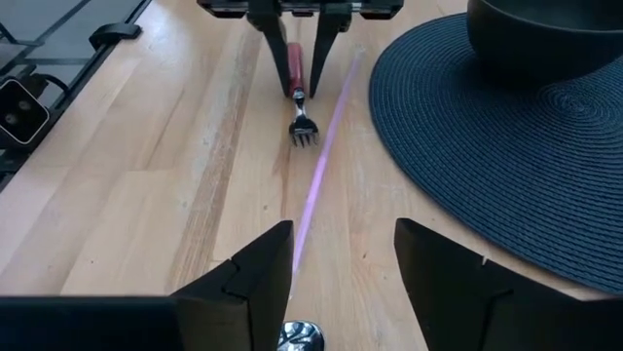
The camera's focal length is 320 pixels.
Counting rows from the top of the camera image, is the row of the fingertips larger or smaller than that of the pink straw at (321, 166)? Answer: larger
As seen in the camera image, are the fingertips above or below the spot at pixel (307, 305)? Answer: above
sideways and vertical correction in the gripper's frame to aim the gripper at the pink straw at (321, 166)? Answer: left 0.002 m; down 0.029 m
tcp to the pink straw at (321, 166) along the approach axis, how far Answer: about 0.153 m
